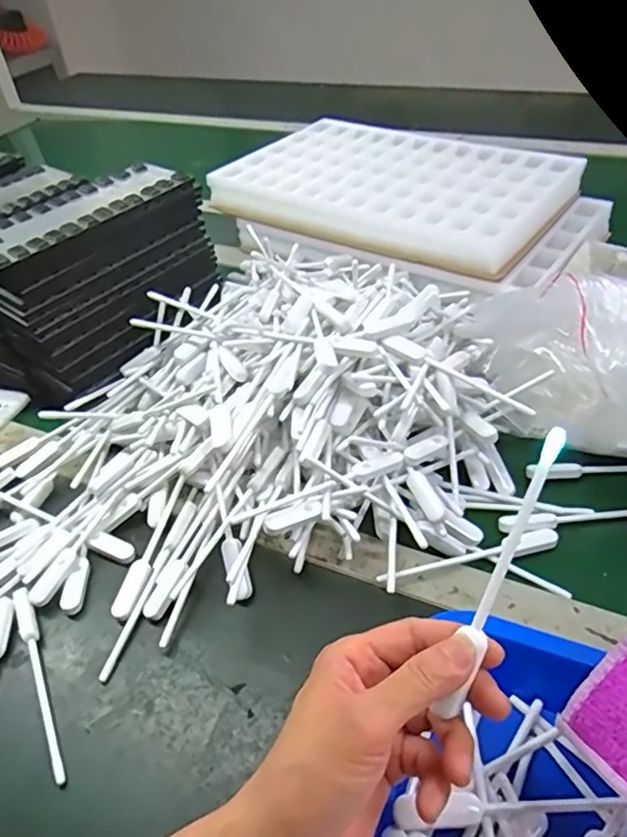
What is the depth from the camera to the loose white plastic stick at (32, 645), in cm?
40.4
